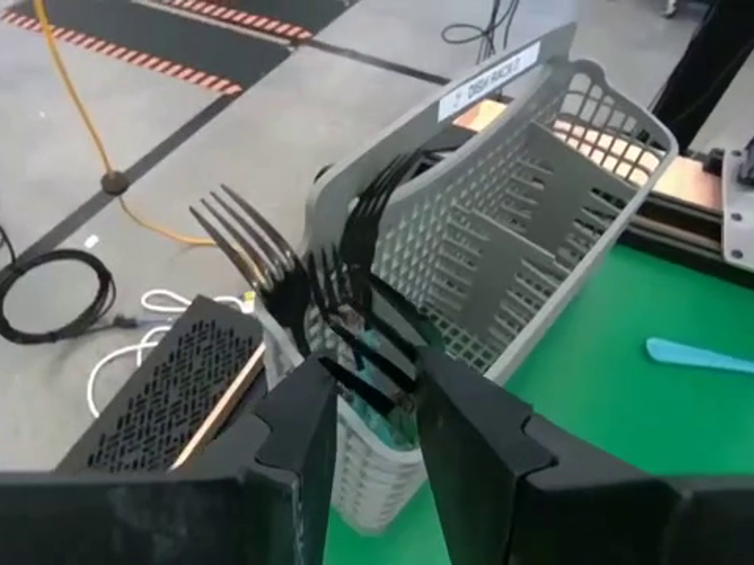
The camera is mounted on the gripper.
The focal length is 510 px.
Question: With image x growing to the right, if the target is the light-blue-handled utensil at column 673, row 353 and the gripper is at the fork at column 272, row 272, is the error (target x minus gripper x) positive or negative?
Answer: positive

Question: After turning this image a quarter turn counterclockwise, is the light-blue-handled utensil at column 673, row 353 below or above the fork at column 272, row 272?
Answer: above

